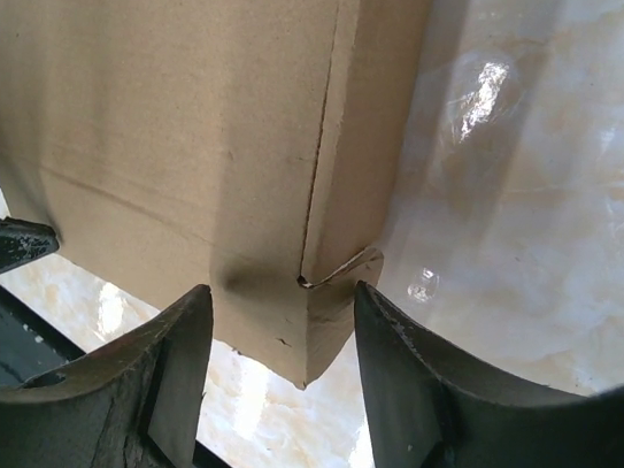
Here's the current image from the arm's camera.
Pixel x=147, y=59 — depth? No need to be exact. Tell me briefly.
I'd estimate 5 in.

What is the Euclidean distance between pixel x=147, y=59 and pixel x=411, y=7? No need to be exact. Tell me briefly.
It comes to 3 in.

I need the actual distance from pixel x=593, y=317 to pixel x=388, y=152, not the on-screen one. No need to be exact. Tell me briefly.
Straight line: 3 in.

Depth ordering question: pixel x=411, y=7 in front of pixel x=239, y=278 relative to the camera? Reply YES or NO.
YES.

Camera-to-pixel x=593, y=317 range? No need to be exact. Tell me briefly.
6 in, roughly.

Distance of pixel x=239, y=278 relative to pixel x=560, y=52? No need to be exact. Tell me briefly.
Around 5 in, point to point.

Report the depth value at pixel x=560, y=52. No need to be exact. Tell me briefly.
The depth is 5 in.

